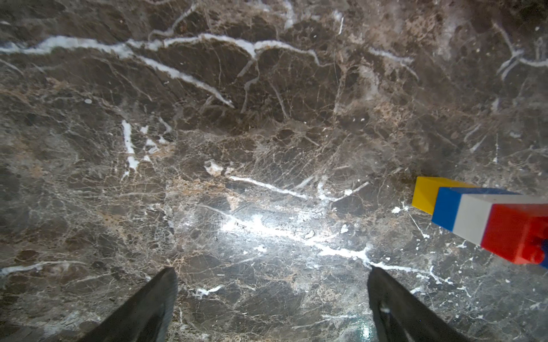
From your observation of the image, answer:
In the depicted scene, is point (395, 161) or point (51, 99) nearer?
point (51, 99)

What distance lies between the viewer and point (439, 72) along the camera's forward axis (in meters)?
0.191

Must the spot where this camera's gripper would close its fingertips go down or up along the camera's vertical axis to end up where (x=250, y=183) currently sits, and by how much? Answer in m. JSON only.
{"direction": "up", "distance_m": 0.040}

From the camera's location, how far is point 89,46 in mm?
146

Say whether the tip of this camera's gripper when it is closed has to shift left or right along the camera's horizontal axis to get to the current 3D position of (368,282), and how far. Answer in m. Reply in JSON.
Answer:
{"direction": "right", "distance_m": 0.049}

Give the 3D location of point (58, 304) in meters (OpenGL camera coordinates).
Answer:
(-0.205, -0.119, -0.183)

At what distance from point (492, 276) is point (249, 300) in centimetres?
32.7

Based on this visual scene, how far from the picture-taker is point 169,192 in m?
0.177

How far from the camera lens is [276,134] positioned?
180mm

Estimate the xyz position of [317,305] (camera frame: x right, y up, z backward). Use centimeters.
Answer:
(5.4, -14.9, -22.8)

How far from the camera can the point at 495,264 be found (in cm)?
25.5

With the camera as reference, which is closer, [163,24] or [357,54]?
[163,24]

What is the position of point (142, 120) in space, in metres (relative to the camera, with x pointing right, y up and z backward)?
(-0.109, 0.040, -0.162)

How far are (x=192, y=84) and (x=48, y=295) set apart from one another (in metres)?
0.230

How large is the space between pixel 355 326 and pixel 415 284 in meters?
0.092

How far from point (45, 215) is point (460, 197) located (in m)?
0.350

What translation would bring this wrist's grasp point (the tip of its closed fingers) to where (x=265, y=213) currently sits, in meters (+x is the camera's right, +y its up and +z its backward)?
(-0.007, 0.011, -0.099)

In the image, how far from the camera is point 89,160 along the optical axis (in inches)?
6.37

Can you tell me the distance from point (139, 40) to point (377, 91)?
0.689ft

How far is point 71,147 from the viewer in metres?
0.158

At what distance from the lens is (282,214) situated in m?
0.197

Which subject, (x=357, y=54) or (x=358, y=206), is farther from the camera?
(x=358, y=206)

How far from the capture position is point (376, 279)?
0.089 meters

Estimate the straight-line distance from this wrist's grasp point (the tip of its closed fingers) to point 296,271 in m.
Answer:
0.133

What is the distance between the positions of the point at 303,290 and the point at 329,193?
0.111 m
